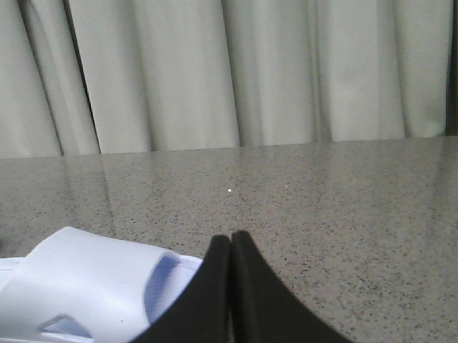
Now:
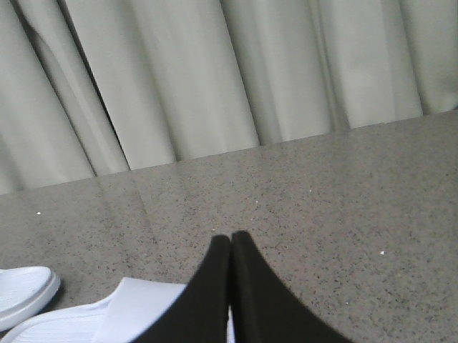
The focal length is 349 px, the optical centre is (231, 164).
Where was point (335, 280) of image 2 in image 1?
[304, 263]
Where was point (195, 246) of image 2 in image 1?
[155, 222]
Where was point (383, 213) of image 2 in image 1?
[360, 210]
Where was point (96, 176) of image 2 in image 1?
[62, 155]
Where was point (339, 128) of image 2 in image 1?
[322, 141]
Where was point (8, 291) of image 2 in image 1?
out of view
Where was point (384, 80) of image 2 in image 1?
[371, 97]
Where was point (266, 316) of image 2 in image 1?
on the gripper
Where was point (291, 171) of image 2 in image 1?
[269, 169]
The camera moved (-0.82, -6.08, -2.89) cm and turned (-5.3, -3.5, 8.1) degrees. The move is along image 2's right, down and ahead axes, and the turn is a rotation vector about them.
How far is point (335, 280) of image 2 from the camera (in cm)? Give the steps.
Same point in image 1: (304, 263)
Lens distortion: small
With the camera's turn undone = (304, 263) rotated by (5.3, 3.5, -8.1) degrees = (336, 218)
Parallax in y = 218 - 280 = -62 px
Pixels from centre = 218 - 164 = 54 px
Depth = (focal length * move down - pixels from centre * move ahead) / parallax = (349 * (-6.08) - 54 * (-2.89)) / (-62) = (-2121.92 - (-156.06)) / (-62) = -1965.86 / (-62) = 31.7 cm
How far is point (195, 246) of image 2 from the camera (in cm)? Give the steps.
Same point in image 1: (155, 222)
Lens distortion: small
With the camera's turn undone = (155, 222) rotated by (5.3, 3.5, -8.1) degrees = (184, 197)
Parallax in y = 197 - 246 = -49 px
Pixels from centre = 197 - 164 = 33 px
Depth = (focal length * move down - pixels from centre * move ahead) / parallax = (349 * (-6.08) - 33 * (-2.89)) / (-49) = (-2121.92 - (-95.37)) / (-49) = -2026.55 / (-49) = 41.4 cm
